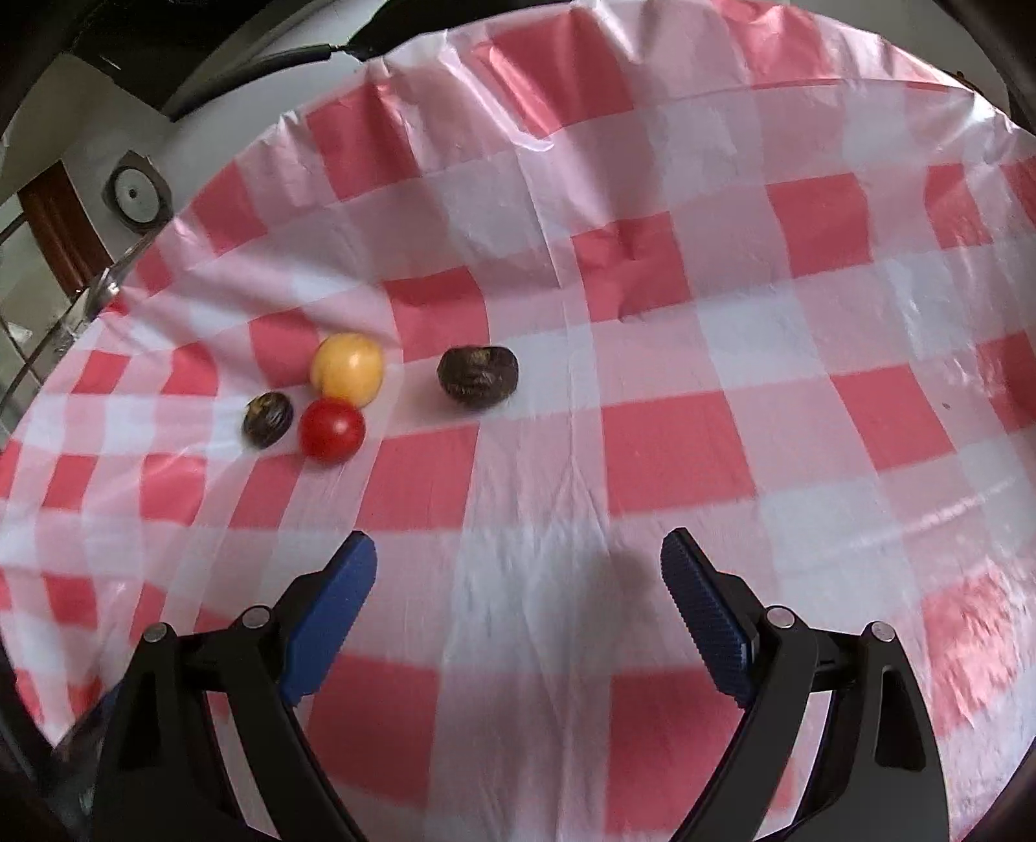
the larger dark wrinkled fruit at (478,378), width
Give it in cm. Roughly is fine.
4 centimeters
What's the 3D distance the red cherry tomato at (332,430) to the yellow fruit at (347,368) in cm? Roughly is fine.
4 centimeters
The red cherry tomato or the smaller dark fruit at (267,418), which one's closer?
the red cherry tomato
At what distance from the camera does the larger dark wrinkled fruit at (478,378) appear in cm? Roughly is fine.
18 centimeters
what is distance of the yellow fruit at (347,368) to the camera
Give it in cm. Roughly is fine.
20 centimeters
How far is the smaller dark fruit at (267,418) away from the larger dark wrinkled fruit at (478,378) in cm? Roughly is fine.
16 centimeters
